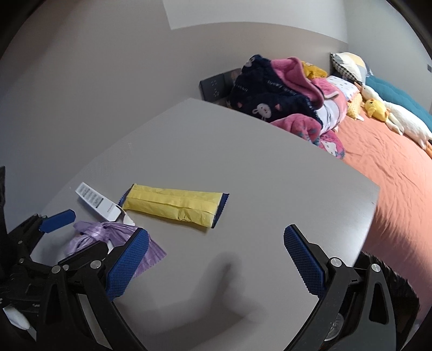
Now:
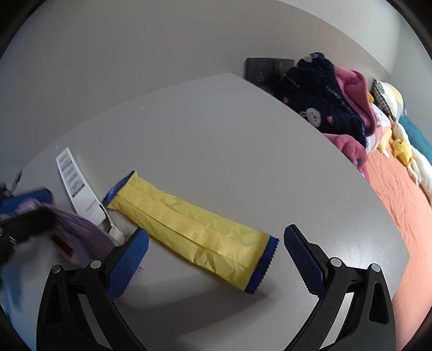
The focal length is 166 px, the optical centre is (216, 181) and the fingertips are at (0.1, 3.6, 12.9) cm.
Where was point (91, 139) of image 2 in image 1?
[99, 173]
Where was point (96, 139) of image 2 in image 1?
[102, 172]
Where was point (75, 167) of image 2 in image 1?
[93, 191]
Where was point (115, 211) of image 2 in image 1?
[127, 210]
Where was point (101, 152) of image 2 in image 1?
[109, 179]
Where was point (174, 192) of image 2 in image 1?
[160, 185]
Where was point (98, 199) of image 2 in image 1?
[115, 203]
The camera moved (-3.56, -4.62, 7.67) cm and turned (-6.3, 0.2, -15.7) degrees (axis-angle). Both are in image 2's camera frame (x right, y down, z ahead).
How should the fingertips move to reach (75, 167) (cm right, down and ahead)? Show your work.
Match in image 1: (93, 191)
Lens distortion: too large to triangulate
Depth ≈ 13.6 cm
Right of the camera ≈ -15.9 cm
Down from the camera ≈ -1.5 cm
From the fingertips = (right, down, depth) - fingertips = (-15.9, -1.5, 13.6) - (0.1, 3.6, 12.9) = (-16.0, -5.1, 0.7) cm
Would closing now pinch that exact spot? no
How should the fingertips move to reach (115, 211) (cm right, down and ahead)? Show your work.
Match in image 1: (127, 210)
Lens distortion: too large to triangulate
Depth ≈ 13.7 cm
Right of the camera ≈ -9.7 cm
Down from the camera ≈ 2.9 cm
From the fingertips = (right, down, depth) - fingertips = (-9.7, 2.9, 13.7) - (0.1, 3.6, 12.9) = (-9.8, -0.7, 0.8) cm
Would closing now pinch that exact spot? no
